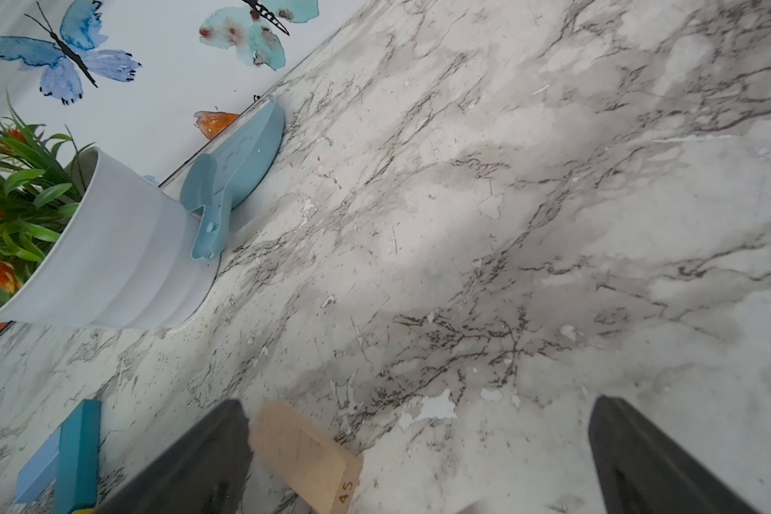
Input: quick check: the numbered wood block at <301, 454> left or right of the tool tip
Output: left
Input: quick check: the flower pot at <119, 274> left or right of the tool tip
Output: left
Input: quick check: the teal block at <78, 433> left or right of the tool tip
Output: left
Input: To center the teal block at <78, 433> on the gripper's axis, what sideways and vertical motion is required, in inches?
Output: left 11.4 in, then down 8.3 in
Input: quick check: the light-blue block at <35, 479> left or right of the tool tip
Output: left
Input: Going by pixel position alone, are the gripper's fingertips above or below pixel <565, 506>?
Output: above
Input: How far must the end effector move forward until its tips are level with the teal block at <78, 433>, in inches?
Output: 5.5 in
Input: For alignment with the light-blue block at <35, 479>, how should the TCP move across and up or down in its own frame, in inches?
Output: left 13.2 in, then down 9.9 in
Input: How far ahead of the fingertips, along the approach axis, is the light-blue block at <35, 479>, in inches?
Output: 5.0 in
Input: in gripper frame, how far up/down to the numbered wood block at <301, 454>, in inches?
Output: down 4.3 in
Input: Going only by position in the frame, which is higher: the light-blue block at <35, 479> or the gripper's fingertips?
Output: the gripper's fingertips
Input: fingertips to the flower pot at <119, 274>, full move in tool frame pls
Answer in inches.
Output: left 8.4 in, then down 2.7 in, then forward 6.1 in
